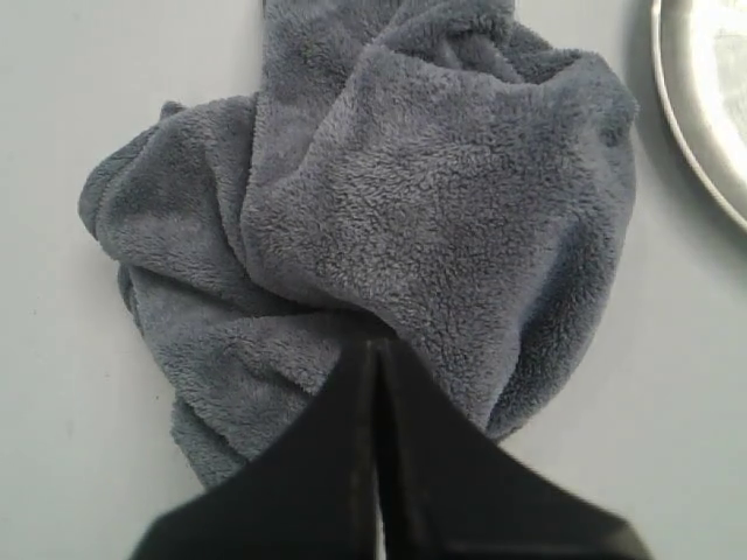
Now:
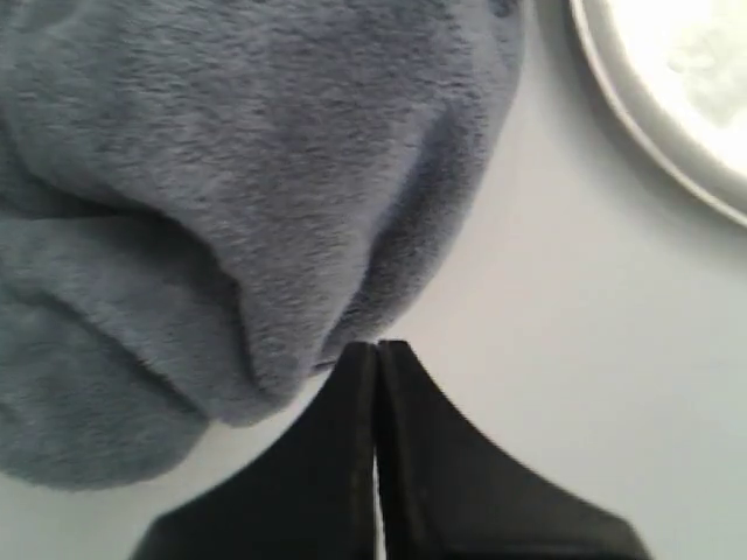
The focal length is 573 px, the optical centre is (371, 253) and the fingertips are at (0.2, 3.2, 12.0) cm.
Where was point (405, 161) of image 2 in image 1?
[547, 261]
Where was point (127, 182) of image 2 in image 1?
[335, 285]
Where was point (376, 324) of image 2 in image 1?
[531, 404]
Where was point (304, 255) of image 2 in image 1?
[474, 335]
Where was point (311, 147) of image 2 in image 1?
[474, 253]
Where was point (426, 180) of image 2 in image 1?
[564, 276]
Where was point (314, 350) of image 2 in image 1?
[485, 418]
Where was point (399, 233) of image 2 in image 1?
[545, 323]
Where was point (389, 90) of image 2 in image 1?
[530, 209]
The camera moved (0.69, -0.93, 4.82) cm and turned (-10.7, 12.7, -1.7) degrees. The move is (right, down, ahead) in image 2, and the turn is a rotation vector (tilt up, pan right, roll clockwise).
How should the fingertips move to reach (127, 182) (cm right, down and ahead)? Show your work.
Match in image 1: (335, 285)
Lens distortion: small
Without the rotation = (335, 285) rotated by (10.7, -12.7, 1.7) degrees = (203, 173)
Parallax in x = 203 − 127 = 76 px
Pixels from centre = 203 − 371 = -168 px
Depth = (focal length × move right − pixels from centre × move ahead) ÷ parallax = (573 × 0.69 − (-168) × 4.82) ÷ 76 = (395.37 − (-809.76)) ÷ 76 = 1205.13 ÷ 76 = 15.9 cm
Right of the camera = (x − centre x) × depth ÷ focal length = (127 − 371) × 15.9 ÷ 573 = -6.8 cm
Down from the camera = (y − centre y) × depth ÷ focal length = (182 − 253) × 15.9 ÷ 573 = -2.0 cm
From the fingertips = (right, down, depth) − fingertips = (-6.8, -2.0, 15.9) − (0.2, 3.2, 12.0) = (-7.0, -5.2, 3.9) cm
Would closing now pinch that exact spot? no
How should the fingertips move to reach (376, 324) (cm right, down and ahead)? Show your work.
Match in image 1: (531, 404)
Lens distortion: small, but there's too little parallax to triangulate reliably
Estimated depth ≈ 21.6 cm
Right of the camera = (x − centre x) × depth ÷ focal length = (376 − 371) × 21.6 ÷ 573 = 0.2 cm
Down from the camera = (y − centre y) × depth ÷ focal length = (324 − 253) × 21.6 ÷ 573 = 2.7 cm
From the fingertips = (right, down, depth) − fingertips = (0.2, 2.7, 21.6) − (0.2, 3.2, 12.0) = (0.0, -0.5, 9.6) cm
Would closing now pinch that exact spot? no
